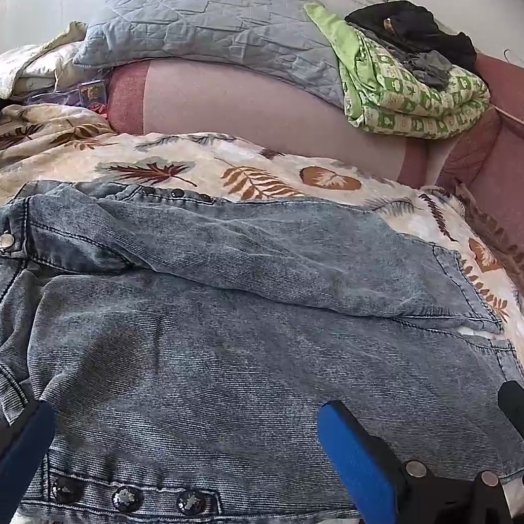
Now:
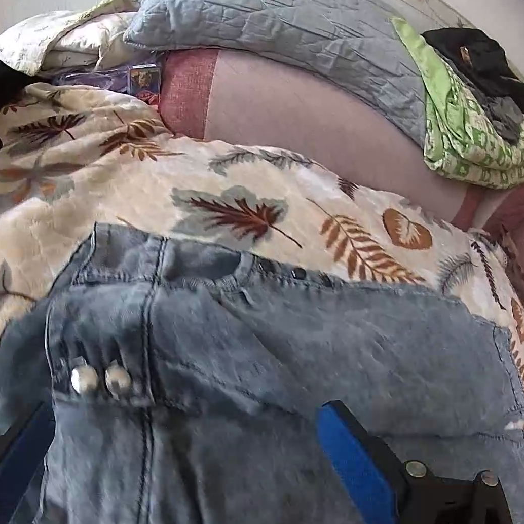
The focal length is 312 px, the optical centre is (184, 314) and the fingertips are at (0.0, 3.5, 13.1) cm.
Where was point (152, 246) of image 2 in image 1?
[61, 186]
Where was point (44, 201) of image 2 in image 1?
out of view
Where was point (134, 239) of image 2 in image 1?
[52, 185]
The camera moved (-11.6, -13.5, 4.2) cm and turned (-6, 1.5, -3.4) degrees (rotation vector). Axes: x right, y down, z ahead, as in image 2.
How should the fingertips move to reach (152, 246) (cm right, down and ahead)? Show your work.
Match in image 1: (61, 186)
Lens distortion: too large to triangulate
Depth by eye ≈ 26.6 cm
Right of the camera = (x - centre x) · depth / focal length = (152 - 184) · 26.6 / 312 = -2.7 cm
Down from the camera = (y - centre y) · depth / focal length = (246 - 314) · 26.6 / 312 = -5.8 cm
From the fingertips = (right, down, depth) - fingertips = (-2.7, -5.8, 26.6) - (0.0, 3.5, 13.1) = (-2.7, -9.3, 13.5) cm
Would closing now pinch that exact spot? no
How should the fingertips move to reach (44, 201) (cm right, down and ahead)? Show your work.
Match in image 1: out of view, so can't triangulate
Depth by eye ≈ 27.9 cm
Right of the camera ≈ -14.2 cm
Down from the camera ≈ -11.4 cm
From the fingertips = (right, down, depth) - fingertips = (-14.2, -11.4, 27.9) - (0.0, 3.5, 13.1) = (-14.2, -14.9, 14.8) cm
Would closing now pinch that exact spot? no
